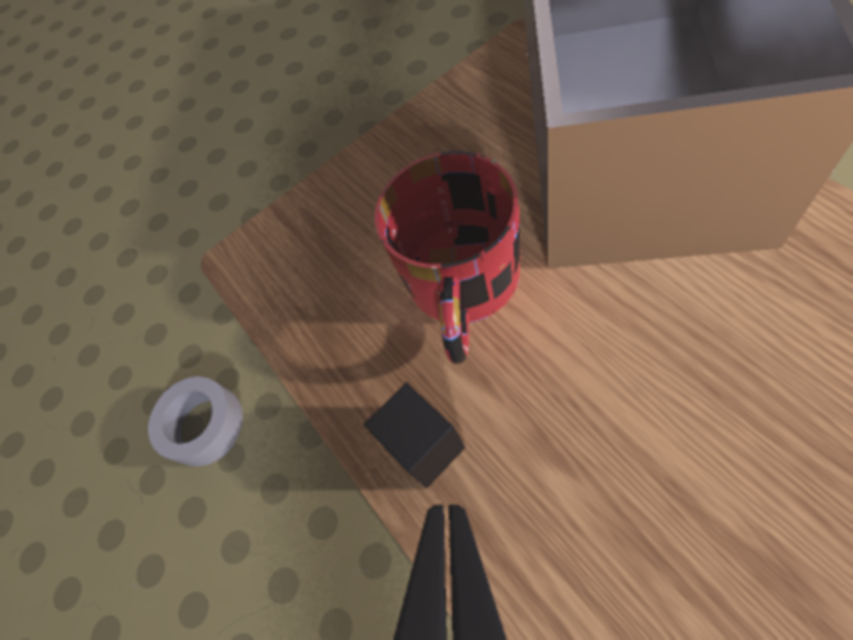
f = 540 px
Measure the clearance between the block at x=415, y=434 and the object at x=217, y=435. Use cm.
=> 9.2
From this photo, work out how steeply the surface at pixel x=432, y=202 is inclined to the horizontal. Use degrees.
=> 88
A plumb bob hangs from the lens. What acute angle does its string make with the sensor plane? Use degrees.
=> 61
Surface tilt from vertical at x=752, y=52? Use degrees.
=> 0
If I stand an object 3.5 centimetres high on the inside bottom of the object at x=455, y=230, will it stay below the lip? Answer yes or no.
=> Yes.
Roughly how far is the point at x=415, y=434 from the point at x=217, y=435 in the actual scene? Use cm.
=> 12.4
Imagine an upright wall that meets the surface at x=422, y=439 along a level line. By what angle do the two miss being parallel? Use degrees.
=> 90
